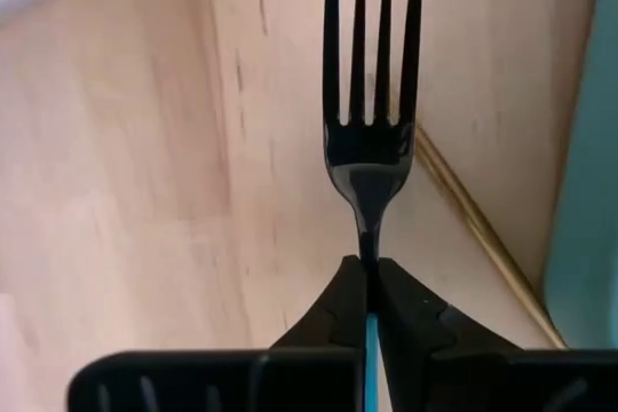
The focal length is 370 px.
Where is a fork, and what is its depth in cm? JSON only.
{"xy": [369, 149], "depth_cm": 9.4}
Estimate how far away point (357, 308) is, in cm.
7.3
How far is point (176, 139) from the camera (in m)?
0.123
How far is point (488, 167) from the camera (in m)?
0.120
